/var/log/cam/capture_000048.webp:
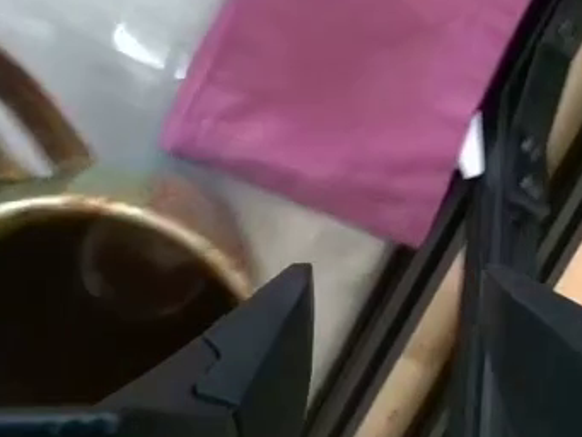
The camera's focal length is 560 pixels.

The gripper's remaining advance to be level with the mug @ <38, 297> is 9.5 centimetres.
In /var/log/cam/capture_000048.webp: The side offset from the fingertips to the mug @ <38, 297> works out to 13.9 centimetres to the left.
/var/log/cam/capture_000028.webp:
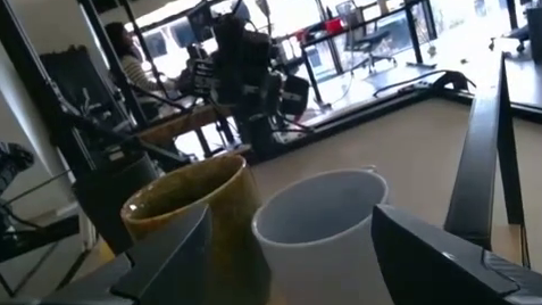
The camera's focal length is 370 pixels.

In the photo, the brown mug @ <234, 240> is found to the left of the gripper.
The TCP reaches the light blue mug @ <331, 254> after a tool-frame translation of 2.3 centimetres to the right, 5.8 centimetres down and 6.6 centimetres forward.
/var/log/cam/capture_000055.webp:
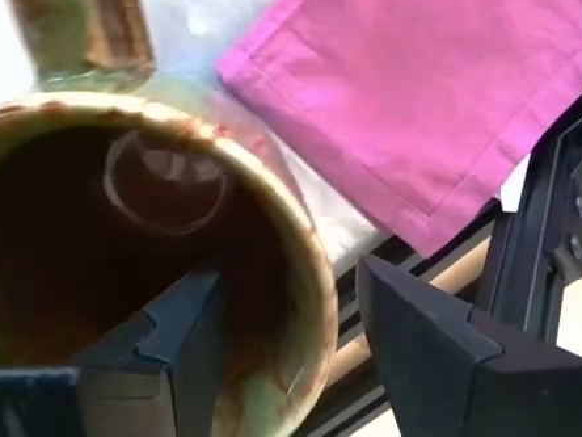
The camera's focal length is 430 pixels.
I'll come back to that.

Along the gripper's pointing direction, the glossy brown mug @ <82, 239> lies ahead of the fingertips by 6.4 centimetres.
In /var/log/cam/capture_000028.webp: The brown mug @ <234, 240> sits 26.3 centimetres from the camera.
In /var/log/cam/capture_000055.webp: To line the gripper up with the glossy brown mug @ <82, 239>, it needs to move 8.6 centimetres to the left.
